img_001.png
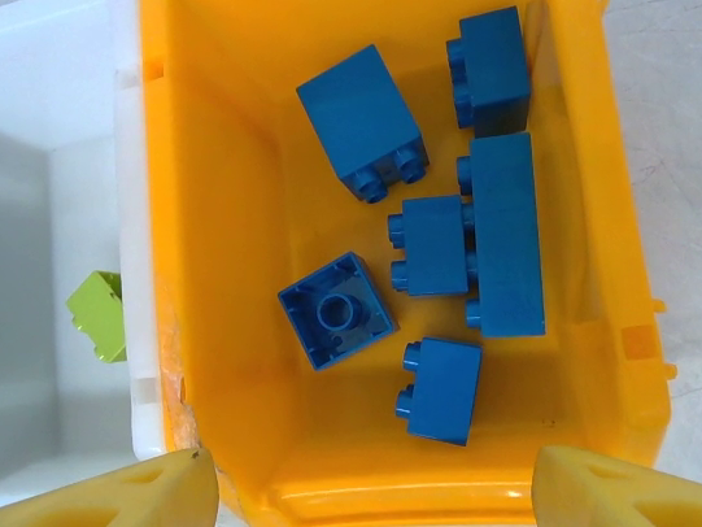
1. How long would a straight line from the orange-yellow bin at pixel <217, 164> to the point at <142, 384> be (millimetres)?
Around 70mm
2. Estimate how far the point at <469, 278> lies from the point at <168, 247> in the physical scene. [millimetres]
Around 95mm
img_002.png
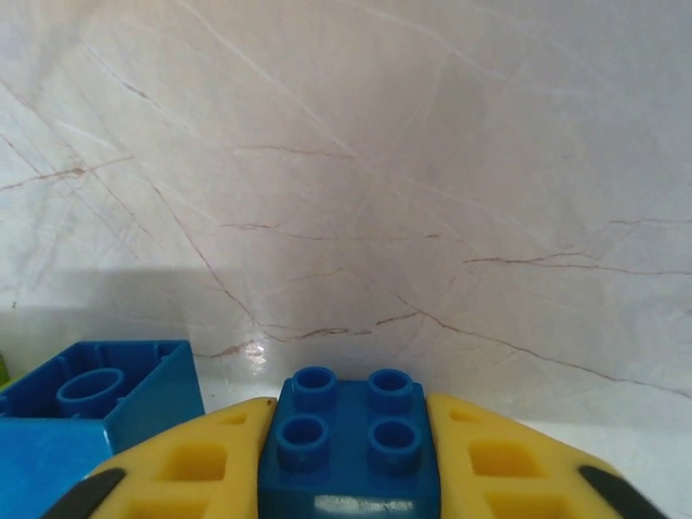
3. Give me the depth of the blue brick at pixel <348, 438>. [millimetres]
Around 77mm
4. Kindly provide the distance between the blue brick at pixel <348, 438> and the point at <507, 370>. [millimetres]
Around 40mm
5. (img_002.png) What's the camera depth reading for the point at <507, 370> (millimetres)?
Around 94mm
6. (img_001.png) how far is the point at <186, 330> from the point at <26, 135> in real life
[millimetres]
Around 155mm
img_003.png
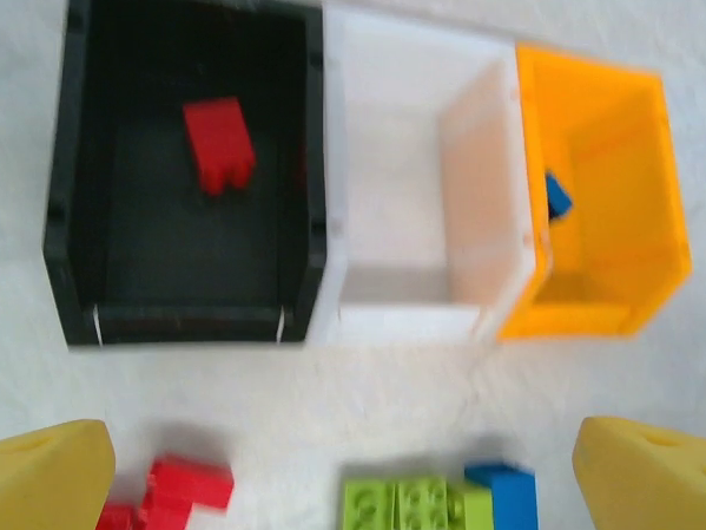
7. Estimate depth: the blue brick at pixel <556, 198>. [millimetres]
Around 331mm
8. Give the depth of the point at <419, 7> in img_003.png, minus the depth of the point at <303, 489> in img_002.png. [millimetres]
297mm
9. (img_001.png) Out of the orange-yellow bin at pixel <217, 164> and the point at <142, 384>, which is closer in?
The point at <142, 384>
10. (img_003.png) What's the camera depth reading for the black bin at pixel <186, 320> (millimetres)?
Around 231mm
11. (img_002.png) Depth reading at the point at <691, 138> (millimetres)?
Around 76mm
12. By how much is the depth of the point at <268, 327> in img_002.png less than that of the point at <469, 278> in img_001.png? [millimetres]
71mm
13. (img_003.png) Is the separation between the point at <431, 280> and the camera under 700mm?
Yep
